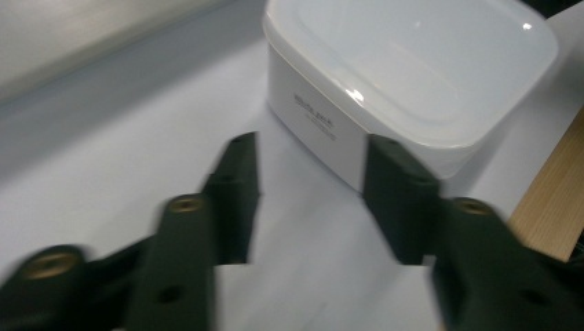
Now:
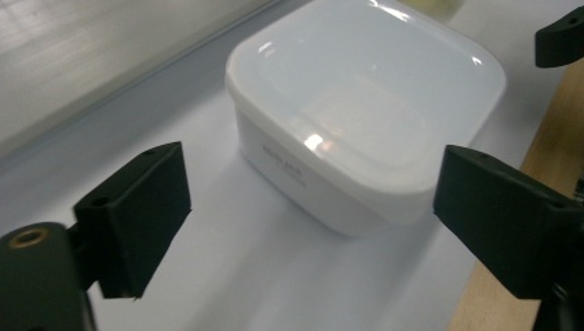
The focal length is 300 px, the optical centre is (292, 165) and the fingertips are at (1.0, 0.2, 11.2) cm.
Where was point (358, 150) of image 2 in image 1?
[400, 104]
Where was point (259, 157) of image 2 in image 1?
[287, 109]
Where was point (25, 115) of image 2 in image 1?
[27, 58]
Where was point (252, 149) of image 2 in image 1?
[281, 100]
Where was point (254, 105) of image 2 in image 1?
[293, 48]
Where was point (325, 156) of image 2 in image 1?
[366, 106]
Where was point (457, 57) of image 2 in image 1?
[509, 18]
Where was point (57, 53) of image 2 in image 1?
out of view
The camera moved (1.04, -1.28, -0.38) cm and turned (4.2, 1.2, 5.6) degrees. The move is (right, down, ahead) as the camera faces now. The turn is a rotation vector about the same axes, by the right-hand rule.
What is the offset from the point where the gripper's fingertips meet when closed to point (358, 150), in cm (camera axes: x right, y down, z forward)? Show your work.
In image 1: (400, 104)
Lens distortion: small
With the camera's turn undone = (400, 104) rotated by (-4.2, -1.2, -5.6) degrees = (386, 117)
Parallax in y = 117 - 150 = -33 px
Pixels from centre = 117 - 165 = -48 px
Depth = (focal length * move down - pixels from centre * move ahead) / parallax = (300 * (-1.28) - (-48) * (-0.38)) / (-33) = (-384 - 18.24) / (-33) = -402.24 / (-33) = 12.2 cm
Right of the camera = (x - centre x) * depth / focal length = (358 - 292) * 12.2 / 300 = 2.7 cm
Down from the camera = (y - centre y) * depth / focal length = (150 - 165) * 12.2 / 300 = -0.6 cm
From the fingertips = (right, down, depth) - fingertips = (2.7, -0.6, 12.2) - (1.0, 0.2, 11.2) = (1.7, -0.8, 1.0) cm
If I closed now, would that point be between the fingertips? maybe
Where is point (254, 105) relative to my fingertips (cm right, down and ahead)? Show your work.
In image 1: (293, 48)
Lens distortion: small
With the camera's turn undone = (293, 48) rotated by (-4.2, -1.2, -5.6) degrees = (277, 73)
Parallax in y = 73 - 105 = -32 px
Pixels from centre = 73 - 165 = -92 px
Depth = (focal length * move down - pixels from centre * move ahead) / parallax = (300 * (-1.28) - (-92) * (-0.38)) / (-32) = (-384 - 34.96) / (-32) = -418.96 / (-32) = 13.1 cm
Right of the camera = (x - centre x) * depth / focal length = (254 - 292) * 13.1 / 300 = -1.7 cm
Down from the camera = (y - centre y) * depth / focal length = (105 - 165) * 13.1 / 300 = -2.6 cm
From the fingertips = (right, down, depth) - fingertips = (-1.7, -2.6, 13.1) - (1.0, 0.2, 11.2) = (-2.7, -2.8, 1.9) cm
If I closed now, would that point be between the fingertips? no
